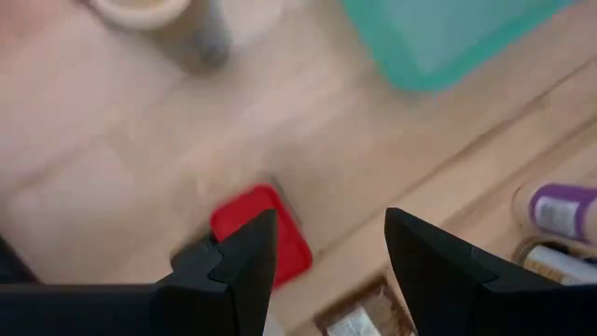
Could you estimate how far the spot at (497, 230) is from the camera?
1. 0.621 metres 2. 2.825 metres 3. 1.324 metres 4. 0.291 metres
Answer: 4.
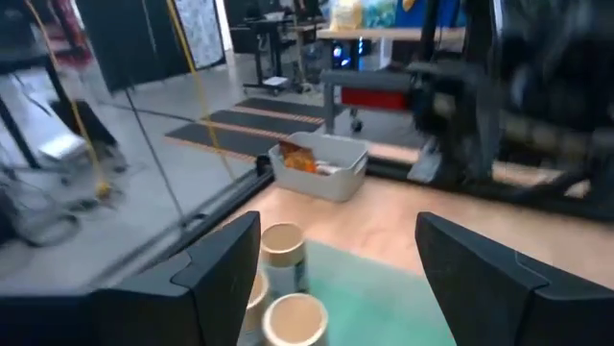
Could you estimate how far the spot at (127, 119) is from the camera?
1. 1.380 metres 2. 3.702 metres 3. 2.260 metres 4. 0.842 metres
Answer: 2.
